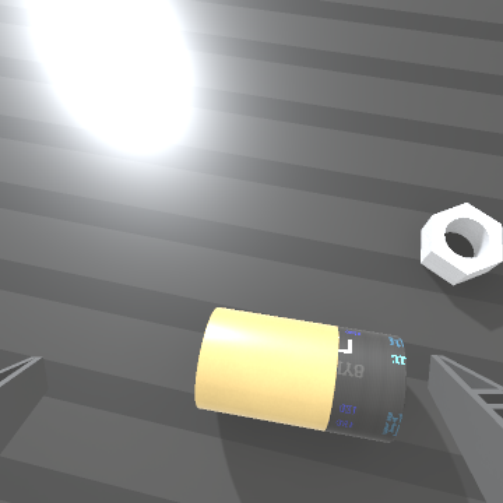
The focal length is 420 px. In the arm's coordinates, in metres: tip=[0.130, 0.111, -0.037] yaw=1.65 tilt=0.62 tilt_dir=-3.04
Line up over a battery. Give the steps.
Battery: at (302, 373)
Going straight down, the gripper lands at: (240, 376)
Error right in the image: about 0.018 m
Error up in the image: about 0.001 m
Image right, in the arm's axes = (cos(yaw), sin(yaw)) = (cos(1.65), sin(1.65)) = (-0.079, 0.997)
Image up, in the arm's axes = (-sin(yaw), cos(yaw)) = (-0.997, -0.079)
Move = error right * image right + error up * image up = 0.018 * (-0.079, 0.997) + 0.001 * (-0.997, -0.079) = (-0.002, 0.018) m
New position = tip + move = (0.130, 0.111) + (-0.002, 0.018) = (0.128, 0.129) m
Length of the move = sqrt((-0.002)^2 + 0.018^2) = 0.018 m
Already lined up (within 0.02 m)? 0.018 < 0.02, so yes
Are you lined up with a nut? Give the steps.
Nut: at (471, 229)
Going straight down, the gripper lands at: (240, 376)
Error right in the image: about 0.087 m
Error up in the image: about 0.057 m
Image right, in the arm's axes = (cos(yaw), sin(yaw)) = (cos(1.65), sin(1.65)) = (-0.079, 0.997)
Image up, in the arm's axes = (-sin(yaw), cos(yaw)) = (-0.997, -0.079)
Move = error right * image right + error up * image up = 0.087 * (-0.079, 0.997) + 0.057 * (-0.997, -0.079) = (-0.064, 0.082) m
New position = tip + move = (0.130, 0.111) + (-0.064, 0.082) = (0.066, 0.193) m
Length of the move = sqrt((-0.064)^2 + 0.082^2) = 0.104 m
Lined up (within 0.02 m)? 0.104 >= 0.02, so no
